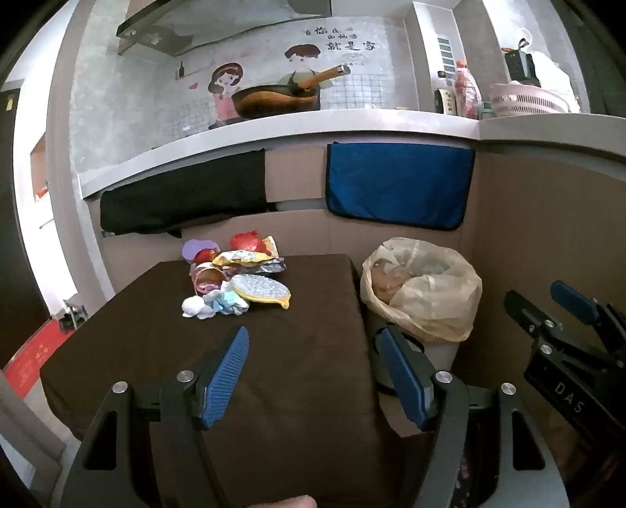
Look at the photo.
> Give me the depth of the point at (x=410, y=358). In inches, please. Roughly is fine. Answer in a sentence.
Looking through the camera, the point at (x=410, y=358) is about 3 inches away.
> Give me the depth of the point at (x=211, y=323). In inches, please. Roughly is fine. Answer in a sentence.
Looking through the camera, the point at (x=211, y=323) is about 15 inches away.
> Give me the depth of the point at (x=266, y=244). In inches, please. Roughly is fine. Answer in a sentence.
Looking through the camera, the point at (x=266, y=244) is about 24 inches away.
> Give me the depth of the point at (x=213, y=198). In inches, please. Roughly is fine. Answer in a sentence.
Looking through the camera, the point at (x=213, y=198) is about 23 inches away.
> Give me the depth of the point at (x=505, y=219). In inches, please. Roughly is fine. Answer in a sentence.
Looking through the camera, the point at (x=505, y=219) is about 16 inches away.
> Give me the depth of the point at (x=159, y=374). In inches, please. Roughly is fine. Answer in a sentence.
Looking through the camera, the point at (x=159, y=374) is about 10 inches away.
